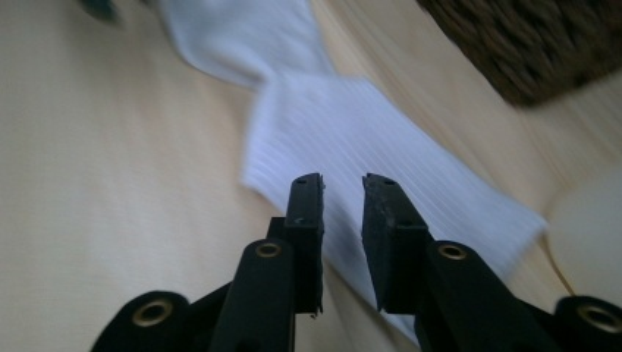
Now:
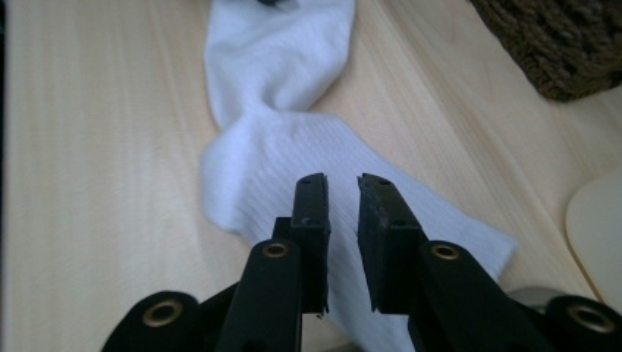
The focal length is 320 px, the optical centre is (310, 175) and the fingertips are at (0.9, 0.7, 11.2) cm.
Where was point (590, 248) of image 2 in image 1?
[576, 265]
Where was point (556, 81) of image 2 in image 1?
[520, 86]
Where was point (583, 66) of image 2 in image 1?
[546, 70]
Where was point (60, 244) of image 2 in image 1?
out of view
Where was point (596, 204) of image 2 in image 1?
[577, 216]
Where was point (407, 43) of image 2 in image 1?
[363, 54]
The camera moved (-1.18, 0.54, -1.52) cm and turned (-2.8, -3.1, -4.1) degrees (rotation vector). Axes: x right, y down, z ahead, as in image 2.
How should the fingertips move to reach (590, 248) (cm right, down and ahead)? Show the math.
Match in image 1: (576, 265)
Lens distortion: small
Corrected for the turn = (576, 265) rotated by (2.8, 3.1, 4.1) degrees = (596, 272)
Parallax in y = 272 - 248 = 24 px
Pixels from centre = 272 - 175 = 97 px
Depth = (focal length × move down - pixels from centre × move ahead) / parallax = (320 × 0.54 - 97 × (-1.52)) / 24 = (172.8 - (-147.44)) / 24 = 320.24 / 24 = 13.3 cm
Right of the camera = (x - centre x) × depth / focal length = (590 - 310) × 13.3 / 320 = 11.6 cm
Down from the camera = (y - centre y) × depth / focal length = (248 - 175) × 13.3 / 320 = 3.0 cm
From the fingertips = (right, down, depth) - fingertips = (11.6, 3.0, 13.3) - (0.9, 0.7, 11.2) = (10.7, 2.3, 2.1) cm
Would the fingertips close on that exact spot? no
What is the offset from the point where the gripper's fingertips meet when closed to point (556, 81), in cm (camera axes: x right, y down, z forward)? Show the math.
Match in image 1: (520, 86)
Lens distortion: small
Corrected for the turn = (520, 86) rotated by (2.8, 3.1, 4.1) degrees = (556, 82)
Parallax in y = 82 - 81 = 1 px, too small to triangulate
Depth by eye ≈ 15.2 cm
Right of the camera = (x - centre x) × depth / focal length = (556 - 310) × 15.2 / 320 = 11.7 cm
Down from the camera = (y - centre y) × depth / focal length = (81 - 175) × 15.2 / 320 = -4.5 cm
From the fingertips = (right, down, depth) - fingertips = (11.7, -4.5, 15.2) - (0.9, 0.7, 11.2) = (10.8, -5.2, 4.0) cm
Would the fingertips close on that exact spot? no
